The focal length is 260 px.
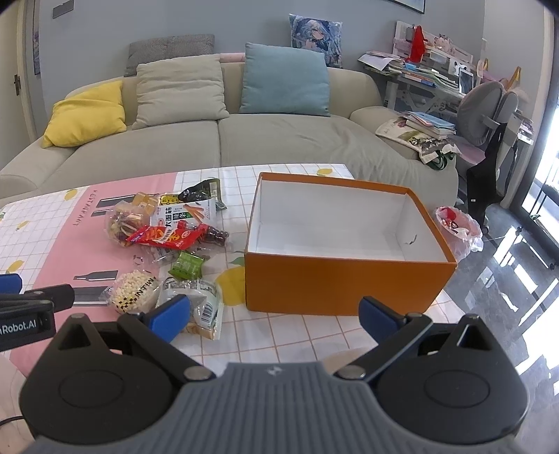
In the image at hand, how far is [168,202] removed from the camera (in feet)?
1.71

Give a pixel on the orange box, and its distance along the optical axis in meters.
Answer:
(335, 279), 0.321 meters

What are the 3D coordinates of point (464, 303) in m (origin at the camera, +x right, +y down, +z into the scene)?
(0.806, 0.291, 0.886)

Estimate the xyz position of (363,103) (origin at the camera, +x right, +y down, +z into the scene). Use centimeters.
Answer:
(52.3, -79.0, 136.2)

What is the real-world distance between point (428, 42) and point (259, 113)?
1.32 m

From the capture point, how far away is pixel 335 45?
1.24m

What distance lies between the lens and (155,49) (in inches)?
41.23

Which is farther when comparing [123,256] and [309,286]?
[123,256]

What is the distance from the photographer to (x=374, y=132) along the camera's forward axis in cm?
115.1

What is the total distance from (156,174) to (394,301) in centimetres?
69.4

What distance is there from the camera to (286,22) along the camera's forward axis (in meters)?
1.17

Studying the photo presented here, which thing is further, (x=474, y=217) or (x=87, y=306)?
(x=474, y=217)

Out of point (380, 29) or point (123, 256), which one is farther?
point (380, 29)

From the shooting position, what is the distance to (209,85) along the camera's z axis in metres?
1.07

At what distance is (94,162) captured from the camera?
750 millimetres

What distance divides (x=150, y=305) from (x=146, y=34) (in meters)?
1.55

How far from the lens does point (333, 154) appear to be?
849mm

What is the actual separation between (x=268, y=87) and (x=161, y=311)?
4.199 feet
